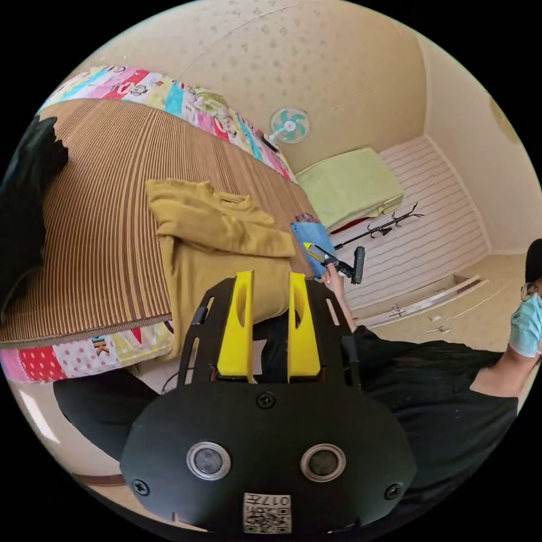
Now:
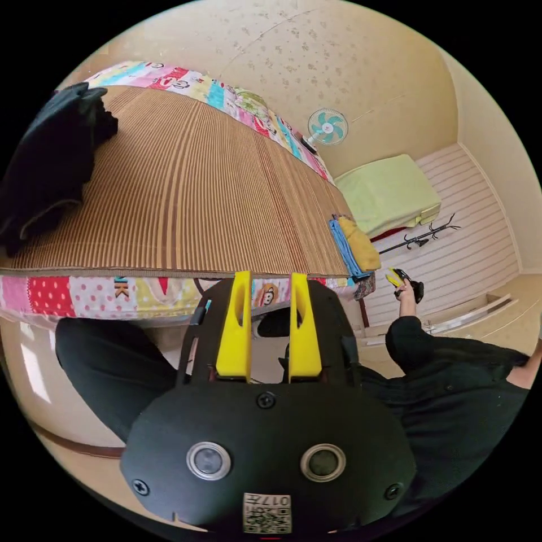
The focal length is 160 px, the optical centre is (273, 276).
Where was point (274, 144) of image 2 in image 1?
[234, 148]
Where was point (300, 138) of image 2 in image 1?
[261, 136]
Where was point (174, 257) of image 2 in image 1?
[141, 306]
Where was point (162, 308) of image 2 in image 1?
[141, 354]
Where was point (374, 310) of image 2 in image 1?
[343, 298]
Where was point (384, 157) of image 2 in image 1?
[346, 150]
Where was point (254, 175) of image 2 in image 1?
[213, 190]
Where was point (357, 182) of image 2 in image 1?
[319, 177]
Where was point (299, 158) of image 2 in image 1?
[260, 159]
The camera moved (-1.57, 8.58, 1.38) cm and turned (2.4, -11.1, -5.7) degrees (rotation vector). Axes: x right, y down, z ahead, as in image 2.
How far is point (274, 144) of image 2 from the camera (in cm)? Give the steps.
Match in image 1: (234, 148)
Lens distortion: too large to triangulate
Depth by eye ≈ 86.8 cm
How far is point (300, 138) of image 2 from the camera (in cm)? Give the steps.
Match in image 1: (261, 136)
Lens distortion: too large to triangulate
Depth by eye ≈ 141.3 cm
